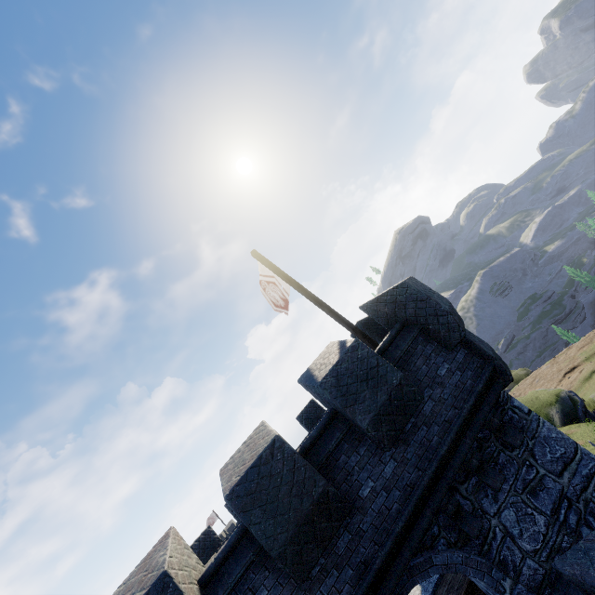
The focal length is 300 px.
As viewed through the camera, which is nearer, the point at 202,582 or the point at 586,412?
the point at 202,582

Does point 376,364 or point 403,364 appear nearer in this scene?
point 376,364

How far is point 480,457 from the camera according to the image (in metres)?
5.96

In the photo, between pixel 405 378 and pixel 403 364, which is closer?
pixel 405 378

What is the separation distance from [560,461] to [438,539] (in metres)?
3.14

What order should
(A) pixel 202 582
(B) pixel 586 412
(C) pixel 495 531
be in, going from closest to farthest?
1. (A) pixel 202 582
2. (C) pixel 495 531
3. (B) pixel 586 412

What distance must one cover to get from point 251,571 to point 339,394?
128 inches

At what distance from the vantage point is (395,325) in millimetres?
7164

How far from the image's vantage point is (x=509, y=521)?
5.79m

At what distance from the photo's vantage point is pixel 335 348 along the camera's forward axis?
6926 millimetres

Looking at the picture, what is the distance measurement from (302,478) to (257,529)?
3.37ft

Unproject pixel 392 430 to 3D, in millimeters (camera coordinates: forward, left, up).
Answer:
(5738, -1838, -2573)

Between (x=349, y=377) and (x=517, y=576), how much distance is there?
181 inches

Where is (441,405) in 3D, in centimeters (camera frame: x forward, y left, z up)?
(628, -303, -229)

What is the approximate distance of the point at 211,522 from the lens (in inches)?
2048

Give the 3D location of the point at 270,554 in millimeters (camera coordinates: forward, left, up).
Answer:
(4754, 438, -4108)

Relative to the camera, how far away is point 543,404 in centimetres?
3600

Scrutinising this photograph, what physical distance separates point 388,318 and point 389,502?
3.80 m

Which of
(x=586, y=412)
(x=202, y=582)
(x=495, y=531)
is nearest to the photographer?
(x=202, y=582)

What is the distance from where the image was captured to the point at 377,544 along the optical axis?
17.1 ft

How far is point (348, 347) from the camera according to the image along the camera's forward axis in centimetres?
634

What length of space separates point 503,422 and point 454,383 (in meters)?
1.35

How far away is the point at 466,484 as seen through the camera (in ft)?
19.9
